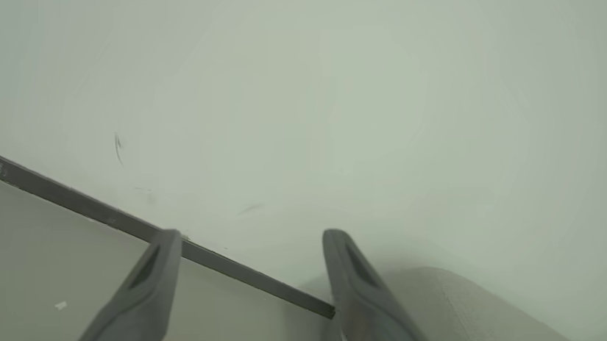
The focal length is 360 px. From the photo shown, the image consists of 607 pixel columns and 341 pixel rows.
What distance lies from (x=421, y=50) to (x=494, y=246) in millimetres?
492

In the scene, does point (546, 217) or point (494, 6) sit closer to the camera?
point (494, 6)

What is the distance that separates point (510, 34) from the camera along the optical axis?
0.54 m

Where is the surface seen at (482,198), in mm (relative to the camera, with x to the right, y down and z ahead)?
(335, 55, 722)

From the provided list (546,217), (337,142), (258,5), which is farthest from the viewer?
(546,217)

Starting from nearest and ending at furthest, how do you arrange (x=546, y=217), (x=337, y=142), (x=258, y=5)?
(x=258, y=5), (x=337, y=142), (x=546, y=217)

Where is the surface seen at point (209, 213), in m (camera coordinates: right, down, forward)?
(-0.178, 0.082, 0.663)

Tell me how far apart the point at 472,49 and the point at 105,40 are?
51.0 cm

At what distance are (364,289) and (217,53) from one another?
0.47 metres

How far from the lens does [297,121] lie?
577mm

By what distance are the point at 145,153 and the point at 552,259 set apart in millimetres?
896

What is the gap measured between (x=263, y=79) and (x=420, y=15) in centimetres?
22.6

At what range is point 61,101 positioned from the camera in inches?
19.65

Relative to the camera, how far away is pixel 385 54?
1.754ft

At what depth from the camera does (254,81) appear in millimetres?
529

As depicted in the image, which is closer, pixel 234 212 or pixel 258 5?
pixel 258 5

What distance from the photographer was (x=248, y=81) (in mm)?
526

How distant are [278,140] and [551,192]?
53.5 cm

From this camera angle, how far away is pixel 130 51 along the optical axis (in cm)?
47.7

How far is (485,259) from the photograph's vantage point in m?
0.84

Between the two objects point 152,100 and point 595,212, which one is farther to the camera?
point 595,212

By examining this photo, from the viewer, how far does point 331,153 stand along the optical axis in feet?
2.04

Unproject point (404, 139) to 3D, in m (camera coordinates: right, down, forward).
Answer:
(0.163, -0.051, 0.621)
